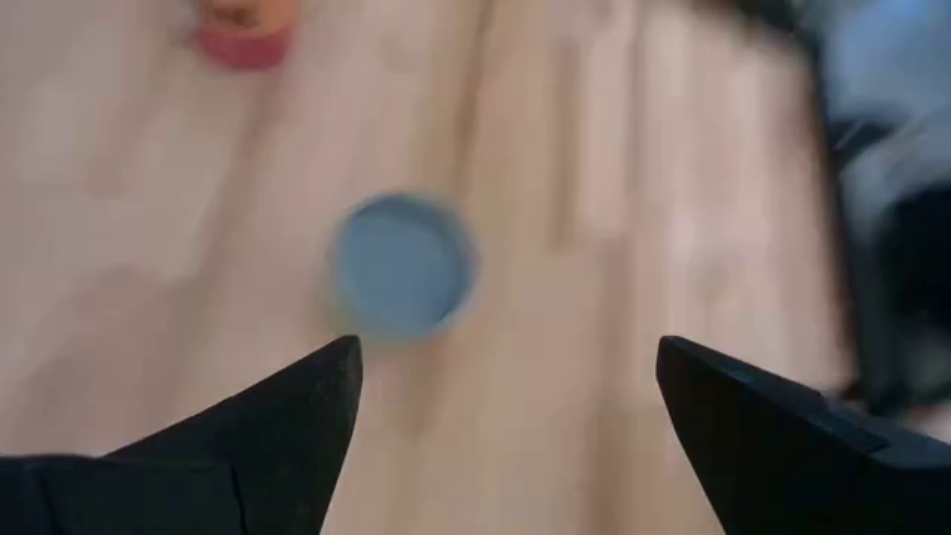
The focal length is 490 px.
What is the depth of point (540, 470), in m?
0.295
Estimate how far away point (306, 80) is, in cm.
30.8
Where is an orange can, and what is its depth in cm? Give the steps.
Pixel: (245, 27)
Edge pixels: (198, 34), (291, 34)
Size in pixels = 291 - 198 = 93 px
Physical size: about 5.0 cm
Distance from the camera = focal length * physical size / size in pixels = 490 * 5.0 / 93 = 26.3 cm
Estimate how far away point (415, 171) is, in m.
0.319
